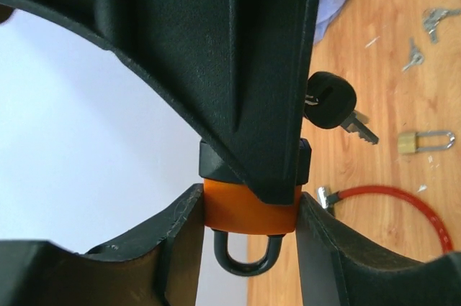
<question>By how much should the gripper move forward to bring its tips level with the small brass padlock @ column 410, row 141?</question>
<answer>218 mm</answer>
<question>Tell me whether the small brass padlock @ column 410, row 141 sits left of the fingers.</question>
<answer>No</answer>
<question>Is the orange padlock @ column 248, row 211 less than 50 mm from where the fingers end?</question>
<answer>Yes</answer>
